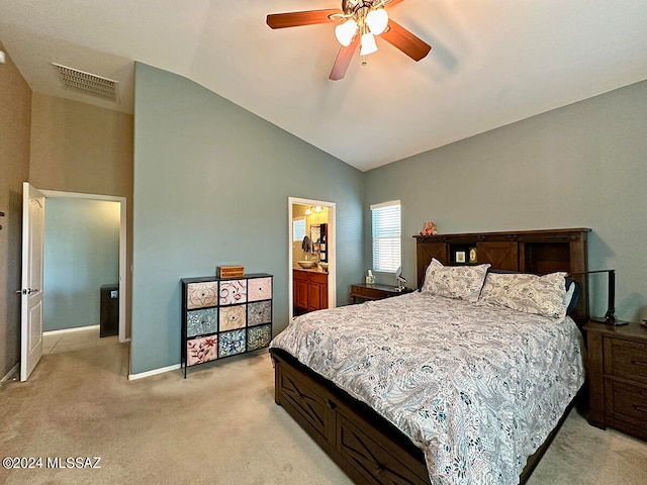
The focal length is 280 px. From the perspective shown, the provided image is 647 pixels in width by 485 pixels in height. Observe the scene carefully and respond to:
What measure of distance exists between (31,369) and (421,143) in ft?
18.4

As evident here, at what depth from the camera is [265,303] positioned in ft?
12.2

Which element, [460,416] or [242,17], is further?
[242,17]

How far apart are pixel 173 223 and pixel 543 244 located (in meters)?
4.33

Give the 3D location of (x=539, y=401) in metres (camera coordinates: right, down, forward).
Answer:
(1.38, 1.02, 1.81)

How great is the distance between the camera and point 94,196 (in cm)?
407

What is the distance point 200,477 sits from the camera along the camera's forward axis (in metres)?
1.75

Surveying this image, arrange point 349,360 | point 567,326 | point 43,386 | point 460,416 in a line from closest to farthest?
point 460,416
point 349,360
point 567,326
point 43,386

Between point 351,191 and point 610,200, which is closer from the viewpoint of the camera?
point 610,200

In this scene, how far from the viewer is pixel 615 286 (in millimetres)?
2688

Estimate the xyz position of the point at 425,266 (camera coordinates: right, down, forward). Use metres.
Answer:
(1.49, 0.35, 4.13)

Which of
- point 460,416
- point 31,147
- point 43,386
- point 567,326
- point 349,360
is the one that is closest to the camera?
point 460,416

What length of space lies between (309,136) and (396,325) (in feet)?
11.0

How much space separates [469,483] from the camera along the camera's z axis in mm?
1146

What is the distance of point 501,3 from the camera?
2.06m

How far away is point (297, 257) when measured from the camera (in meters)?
6.91

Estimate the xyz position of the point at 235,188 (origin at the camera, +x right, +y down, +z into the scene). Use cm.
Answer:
(-122, -75, 389)

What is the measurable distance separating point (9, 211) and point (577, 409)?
599 cm

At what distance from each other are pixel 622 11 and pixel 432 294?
2.80m

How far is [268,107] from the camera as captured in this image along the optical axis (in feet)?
12.7

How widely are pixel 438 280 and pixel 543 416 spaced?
1.76 metres

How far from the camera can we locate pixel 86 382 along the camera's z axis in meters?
2.98

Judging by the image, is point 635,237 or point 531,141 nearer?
point 635,237
